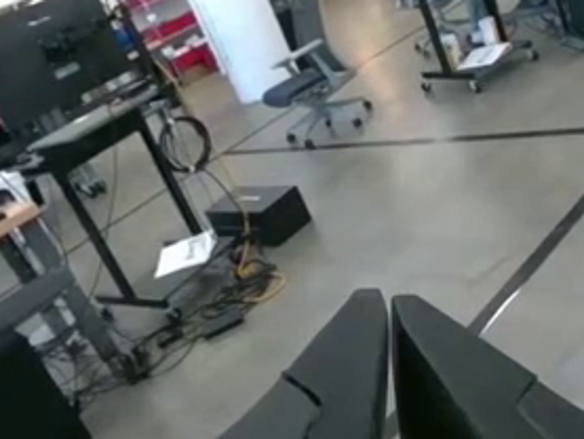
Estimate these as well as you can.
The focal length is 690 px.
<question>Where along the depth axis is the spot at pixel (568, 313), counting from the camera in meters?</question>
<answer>The spot at pixel (568, 313) has a depth from the camera of 2.09 metres.</answer>
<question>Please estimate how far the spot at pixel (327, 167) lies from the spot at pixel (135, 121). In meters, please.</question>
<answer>The actual distance between the spot at pixel (327, 167) and the spot at pixel (135, 121) is close to 1.39 metres.</answer>
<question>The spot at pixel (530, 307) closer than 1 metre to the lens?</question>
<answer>no</answer>
